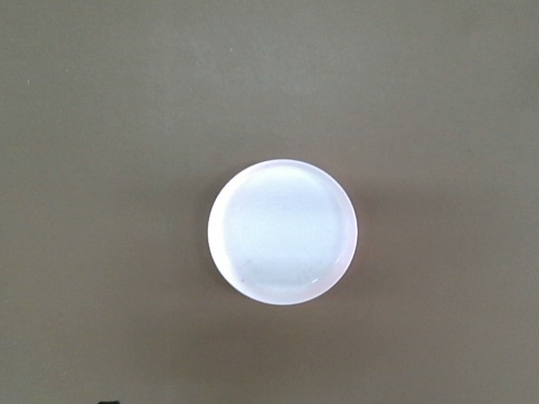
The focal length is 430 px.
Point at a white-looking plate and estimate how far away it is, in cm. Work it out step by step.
Location: (282, 218)
Edge pixels: (231, 180), (334, 284)
Apparent size = sqrt((334 - 231)**2 + (284 - 180)**2) = 146 px
Actual size ~ 18.6 cm
Distance from the camera = focal length * actual size / apparent size = 430 * 18.6 / 146 = 54.8 cm
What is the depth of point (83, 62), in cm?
49.8
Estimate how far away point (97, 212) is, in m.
0.548
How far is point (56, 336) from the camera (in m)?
0.598
